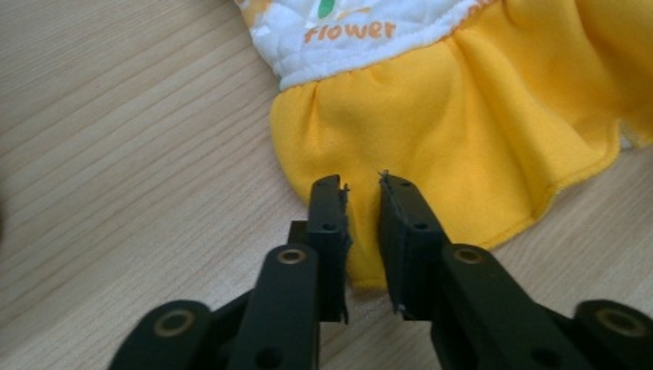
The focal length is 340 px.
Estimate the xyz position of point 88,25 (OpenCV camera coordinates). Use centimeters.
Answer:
(-11.4, -7.7, 15.9)

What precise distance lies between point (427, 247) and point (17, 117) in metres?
0.171

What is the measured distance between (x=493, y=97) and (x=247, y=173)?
0.285 ft

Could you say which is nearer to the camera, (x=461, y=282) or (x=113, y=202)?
(x=461, y=282)

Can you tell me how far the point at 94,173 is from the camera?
12.8 centimetres

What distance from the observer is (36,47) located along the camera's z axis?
0.508 feet

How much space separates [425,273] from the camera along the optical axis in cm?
7.5

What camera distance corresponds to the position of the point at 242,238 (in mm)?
116

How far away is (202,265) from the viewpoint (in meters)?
0.113

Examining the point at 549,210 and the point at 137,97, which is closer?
the point at 549,210

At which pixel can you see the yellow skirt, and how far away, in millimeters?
[462,131], 102 millimeters

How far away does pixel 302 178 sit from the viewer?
0.098 m

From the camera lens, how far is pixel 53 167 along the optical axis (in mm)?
130

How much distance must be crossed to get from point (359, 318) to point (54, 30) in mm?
190

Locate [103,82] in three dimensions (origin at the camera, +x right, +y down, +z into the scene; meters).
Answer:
(-0.098, -0.045, 0.145)

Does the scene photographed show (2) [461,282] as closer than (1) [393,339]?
Yes

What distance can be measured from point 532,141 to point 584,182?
45 millimetres

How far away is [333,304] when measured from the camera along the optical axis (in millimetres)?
77
